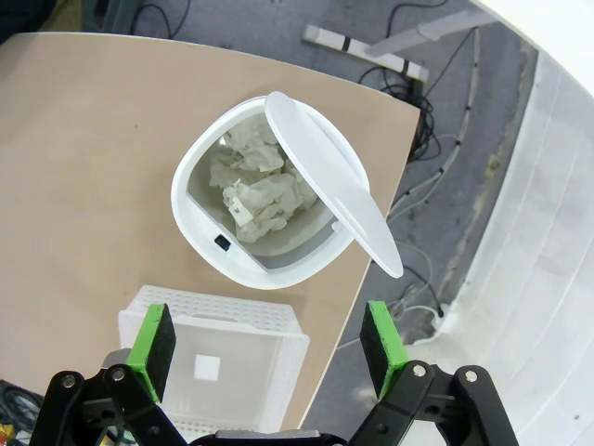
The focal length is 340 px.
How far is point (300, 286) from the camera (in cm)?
42.2
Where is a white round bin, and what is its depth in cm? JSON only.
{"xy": [290, 255], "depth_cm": 29.6}
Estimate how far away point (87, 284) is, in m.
0.381
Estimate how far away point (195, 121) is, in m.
0.330
